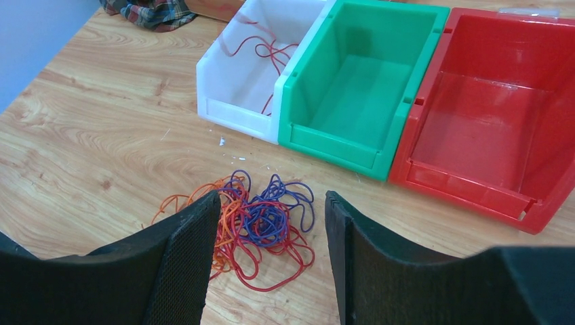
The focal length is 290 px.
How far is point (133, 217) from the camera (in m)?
0.361
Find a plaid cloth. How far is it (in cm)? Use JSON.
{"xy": [159, 15], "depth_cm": 52.8}
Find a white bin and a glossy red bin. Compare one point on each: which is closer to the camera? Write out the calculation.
White bin: at (240, 79), depth ≈ 40.6 cm
Glossy red bin: at (485, 152), depth ≈ 28.8 cm
Compare the depths: 28.8 < 40.6
Answer: glossy red bin
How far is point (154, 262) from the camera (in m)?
0.073
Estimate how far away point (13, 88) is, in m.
0.571
